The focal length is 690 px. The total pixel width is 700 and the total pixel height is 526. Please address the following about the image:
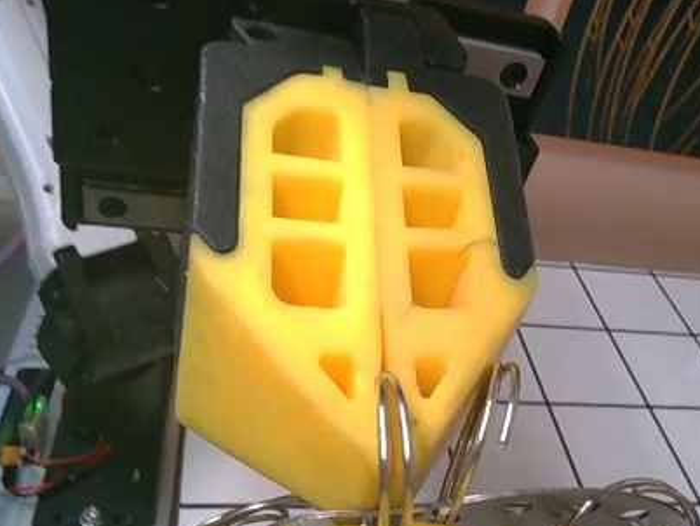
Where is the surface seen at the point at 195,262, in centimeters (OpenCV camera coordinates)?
(-2.0, 0.0, 9.0)

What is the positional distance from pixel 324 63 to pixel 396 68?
0.48 inches

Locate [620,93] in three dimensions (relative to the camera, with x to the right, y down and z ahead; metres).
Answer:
(0.286, -0.179, 0.725)

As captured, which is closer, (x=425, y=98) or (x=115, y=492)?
(x=425, y=98)

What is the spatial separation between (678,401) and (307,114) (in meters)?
0.609

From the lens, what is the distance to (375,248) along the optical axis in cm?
9.7

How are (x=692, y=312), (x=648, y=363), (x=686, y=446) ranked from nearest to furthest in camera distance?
(x=686, y=446), (x=648, y=363), (x=692, y=312)

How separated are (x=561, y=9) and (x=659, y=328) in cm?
33.2

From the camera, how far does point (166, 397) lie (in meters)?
0.476

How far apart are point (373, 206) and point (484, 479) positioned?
1.470 feet

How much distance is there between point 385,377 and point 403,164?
42 millimetres

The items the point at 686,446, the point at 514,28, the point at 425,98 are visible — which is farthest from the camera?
the point at 686,446

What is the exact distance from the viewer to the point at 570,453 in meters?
0.539

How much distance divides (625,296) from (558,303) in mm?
89

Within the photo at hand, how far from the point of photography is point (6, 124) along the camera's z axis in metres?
0.390

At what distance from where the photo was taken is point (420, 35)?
12.6cm

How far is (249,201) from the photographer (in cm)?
9.6

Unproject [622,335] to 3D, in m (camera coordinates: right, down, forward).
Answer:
(0.272, 0.072, 0.674)

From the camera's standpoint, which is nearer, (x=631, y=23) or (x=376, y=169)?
(x=376, y=169)

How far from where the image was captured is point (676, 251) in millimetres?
854

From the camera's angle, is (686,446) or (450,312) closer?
(450,312)

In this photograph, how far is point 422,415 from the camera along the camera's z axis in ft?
0.288

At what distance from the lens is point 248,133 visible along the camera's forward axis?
0.102 metres
